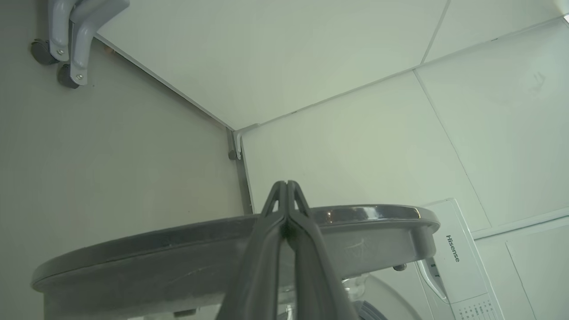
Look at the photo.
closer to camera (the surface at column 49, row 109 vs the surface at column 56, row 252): the surface at column 56, row 252
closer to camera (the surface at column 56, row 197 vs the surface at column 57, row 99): the surface at column 56, row 197
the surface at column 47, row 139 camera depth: 533 mm
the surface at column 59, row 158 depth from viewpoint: 550 mm
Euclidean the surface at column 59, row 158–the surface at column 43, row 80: 234 mm
